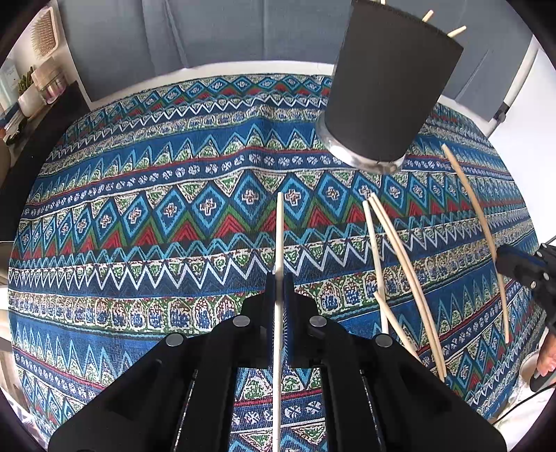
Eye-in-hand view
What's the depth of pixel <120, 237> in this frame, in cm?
15.4 cm
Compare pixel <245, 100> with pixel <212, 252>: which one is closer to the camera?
pixel <212, 252>
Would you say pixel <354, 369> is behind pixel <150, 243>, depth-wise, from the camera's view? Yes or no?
no
